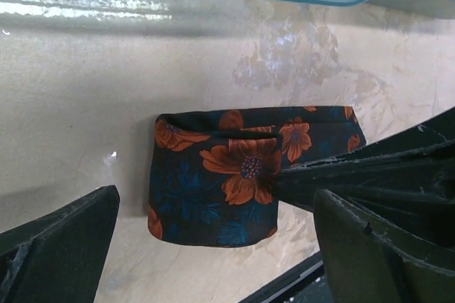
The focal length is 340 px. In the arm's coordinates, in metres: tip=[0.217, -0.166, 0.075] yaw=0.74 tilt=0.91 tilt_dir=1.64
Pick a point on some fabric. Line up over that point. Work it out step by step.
Fabric: at (218, 160)
Going straight down, the gripper lands at: (180, 178)
Error right in the image ~ 0.014 m
Error up in the image ~ 0.009 m
Image right, in the arm's axes = (cos(yaw), sin(yaw)) = (cos(0.74), sin(0.74)) = (0.738, 0.674)
Image up, in the arm's axes = (-sin(yaw), cos(yaw)) = (-0.674, 0.738)
Move = error right * image right + error up * image up = 0.014 * (0.738, 0.674) + 0.009 * (-0.674, 0.738) = (0.004, 0.016) m
New position = tip + move = (0.217, -0.166) + (0.004, 0.016) = (0.221, -0.150) m
Distance to move = sqrt(0.004**2 + 0.016**2) = 0.016 m
Lined up before the move (within 0.02 m)? 0.016 < 0.02, so yes
